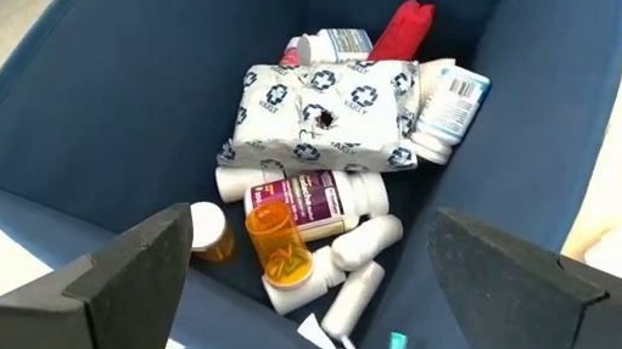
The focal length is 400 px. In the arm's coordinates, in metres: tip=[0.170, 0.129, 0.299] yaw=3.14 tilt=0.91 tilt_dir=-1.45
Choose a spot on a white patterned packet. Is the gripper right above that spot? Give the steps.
White patterned packet: pixel (325, 112)
Where the gripper would land: (336, 336)
Offset right in the picture ≈ 0.008 m (as if seen from straight overhead; perspective puts the point's pixel left of the landing spot)
Offset up in the picture ≈ 0.187 m
Picture right, in the arm's axes = (cos(yaw), sin(yaw)) = (cos(3.14), sin(3.14)) = (-1.000, 0.002)
Picture up, in the arm's axes = (-sin(yaw), cos(yaw)) = (-0.002, -1.000)
Move = offset right × picture right + offset up × picture up = 0.008 × (-1.000, 0.002) + 0.187 × (-0.002, -1.000) = (-0.008, -0.187) m
Target = tip + move = (0.170, 0.129) + (-0.008, -0.187) = (0.162, -0.058) m
Distance to move = √((-0.008)² + (-0.187)²) = 0.187 m
Lined up (within 0.02 m)? 0.187 ≥ 0.02, so no
